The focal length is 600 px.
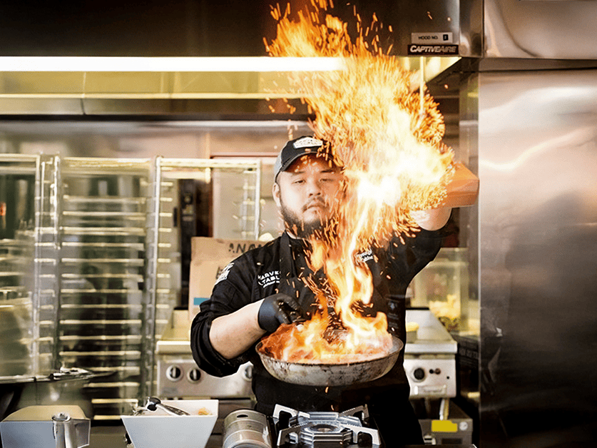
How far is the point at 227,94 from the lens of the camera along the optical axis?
333 centimetres

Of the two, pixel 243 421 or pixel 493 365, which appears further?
pixel 493 365

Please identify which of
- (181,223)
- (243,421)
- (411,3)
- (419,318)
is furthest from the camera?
(181,223)

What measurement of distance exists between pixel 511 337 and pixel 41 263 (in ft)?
9.07

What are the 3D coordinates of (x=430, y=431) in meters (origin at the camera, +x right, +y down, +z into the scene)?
(0.59, 0.93, 2.67)

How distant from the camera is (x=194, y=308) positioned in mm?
2915

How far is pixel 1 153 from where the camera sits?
149 inches

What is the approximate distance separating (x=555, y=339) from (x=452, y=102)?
3.75 ft

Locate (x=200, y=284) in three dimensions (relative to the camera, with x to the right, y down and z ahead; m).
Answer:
(-0.47, 0.29, 2.93)

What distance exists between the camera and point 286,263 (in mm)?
2569

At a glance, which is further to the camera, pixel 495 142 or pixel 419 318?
pixel 419 318

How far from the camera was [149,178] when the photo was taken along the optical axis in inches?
151

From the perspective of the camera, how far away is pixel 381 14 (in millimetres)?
2411

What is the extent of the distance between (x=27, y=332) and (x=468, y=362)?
2565mm

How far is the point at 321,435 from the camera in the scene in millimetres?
1926

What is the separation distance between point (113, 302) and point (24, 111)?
4.10 feet

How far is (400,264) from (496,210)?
1.55 ft

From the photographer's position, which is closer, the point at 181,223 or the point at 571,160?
the point at 571,160

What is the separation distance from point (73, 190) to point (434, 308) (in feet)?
7.67

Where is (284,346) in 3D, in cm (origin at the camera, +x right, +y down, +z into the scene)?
(-5, 47, 232)

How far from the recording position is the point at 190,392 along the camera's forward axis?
2.92m

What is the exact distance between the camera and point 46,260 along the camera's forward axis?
3.77 m

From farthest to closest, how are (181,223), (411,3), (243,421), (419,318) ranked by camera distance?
(181,223) > (419,318) > (411,3) > (243,421)
